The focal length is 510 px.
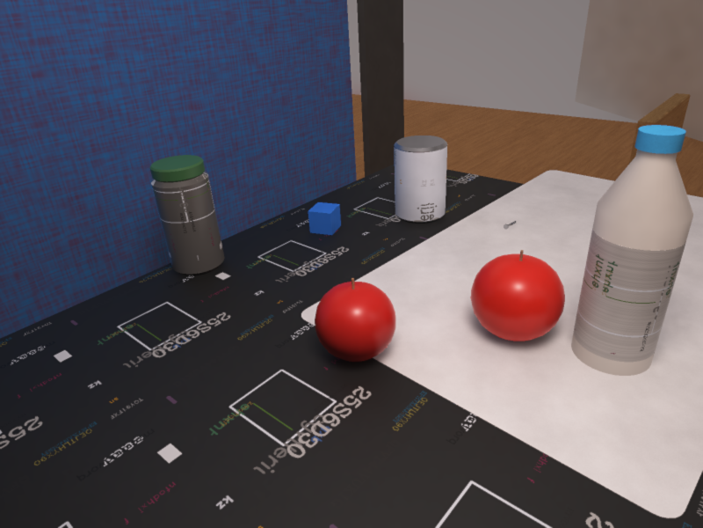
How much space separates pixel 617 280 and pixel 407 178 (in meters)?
0.36

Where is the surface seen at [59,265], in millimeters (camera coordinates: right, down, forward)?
(-395, 2, 691)

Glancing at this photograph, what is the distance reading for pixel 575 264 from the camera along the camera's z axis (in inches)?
23.92

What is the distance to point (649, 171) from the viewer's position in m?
0.37

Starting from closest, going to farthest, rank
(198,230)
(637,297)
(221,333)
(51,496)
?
(51,496) < (637,297) < (221,333) < (198,230)

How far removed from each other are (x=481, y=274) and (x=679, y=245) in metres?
0.16

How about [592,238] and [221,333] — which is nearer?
[592,238]

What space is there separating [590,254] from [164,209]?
450 millimetres

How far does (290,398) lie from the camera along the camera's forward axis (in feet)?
1.43

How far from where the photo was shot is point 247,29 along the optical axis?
0.81m

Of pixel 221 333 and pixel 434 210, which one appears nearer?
pixel 221 333

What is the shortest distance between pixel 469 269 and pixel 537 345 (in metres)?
0.15

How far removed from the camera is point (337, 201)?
2.719 ft

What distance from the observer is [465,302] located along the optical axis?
549 millimetres

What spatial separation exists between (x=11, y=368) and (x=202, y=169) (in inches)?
11.01

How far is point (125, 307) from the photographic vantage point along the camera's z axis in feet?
1.90

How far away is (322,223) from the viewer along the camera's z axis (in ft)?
2.34

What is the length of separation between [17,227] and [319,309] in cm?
43.9

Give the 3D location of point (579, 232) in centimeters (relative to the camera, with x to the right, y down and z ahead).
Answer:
(30.4, -4.2, 68.1)

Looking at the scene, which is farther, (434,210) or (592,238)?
(434,210)

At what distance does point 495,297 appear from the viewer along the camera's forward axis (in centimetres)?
45.2

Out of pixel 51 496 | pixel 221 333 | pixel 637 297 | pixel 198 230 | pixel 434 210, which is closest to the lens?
pixel 51 496

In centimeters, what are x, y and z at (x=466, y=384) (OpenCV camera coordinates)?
(9.8, 10.3, 43.8)
